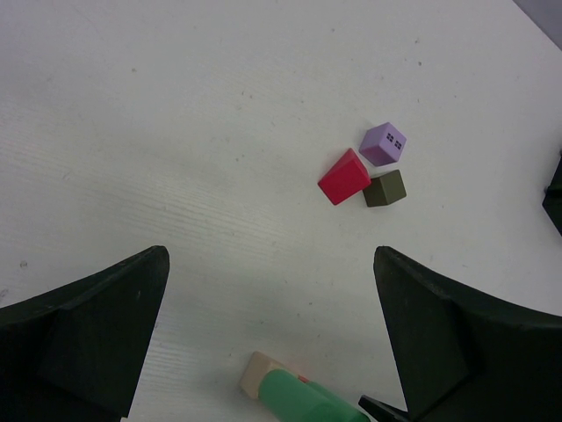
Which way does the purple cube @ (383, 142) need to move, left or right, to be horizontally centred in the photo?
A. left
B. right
A
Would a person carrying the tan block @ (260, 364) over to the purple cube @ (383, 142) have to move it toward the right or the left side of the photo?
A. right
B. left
A
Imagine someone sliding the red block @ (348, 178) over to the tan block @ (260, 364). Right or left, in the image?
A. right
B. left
B
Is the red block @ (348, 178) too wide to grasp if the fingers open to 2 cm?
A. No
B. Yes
B
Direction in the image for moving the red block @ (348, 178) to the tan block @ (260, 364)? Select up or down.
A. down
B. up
A
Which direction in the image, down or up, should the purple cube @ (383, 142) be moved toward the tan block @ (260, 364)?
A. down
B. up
A
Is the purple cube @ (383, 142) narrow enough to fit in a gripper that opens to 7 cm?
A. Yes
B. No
A
